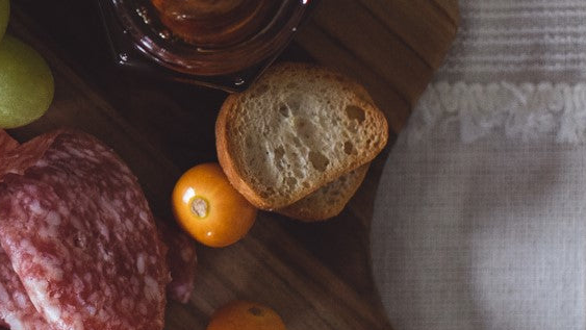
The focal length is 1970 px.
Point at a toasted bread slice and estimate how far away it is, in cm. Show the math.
Pixel: (297, 132)
Edges: (220, 160), (378, 106)
Size in pixels = sqrt((378 - 220)**2 + (160 - 106)**2) = 167 px
Actual size ~ 3.7 cm
Distance from the camera = focal length * actual size / size in pixels = 1970 * 3.7 / 167 = 43.6 cm
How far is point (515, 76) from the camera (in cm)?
46.9
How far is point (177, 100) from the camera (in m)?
0.46
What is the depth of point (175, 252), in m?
0.45
